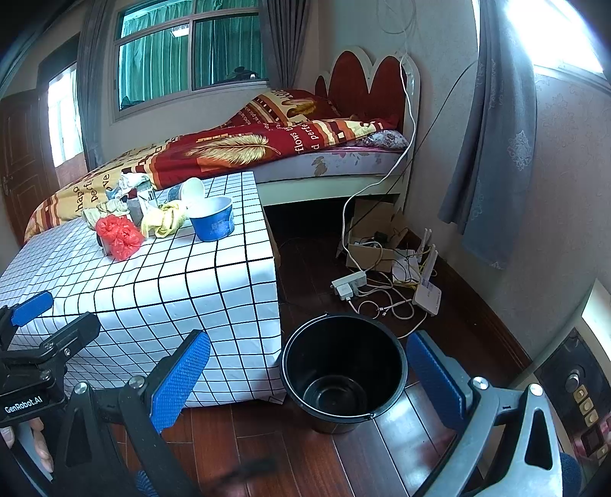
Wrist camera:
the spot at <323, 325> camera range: 49 cm.
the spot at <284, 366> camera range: 40 cm.
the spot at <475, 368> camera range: 58 cm.
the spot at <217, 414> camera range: 51 cm.
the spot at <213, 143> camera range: 75 cm.
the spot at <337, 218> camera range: 127 cm.
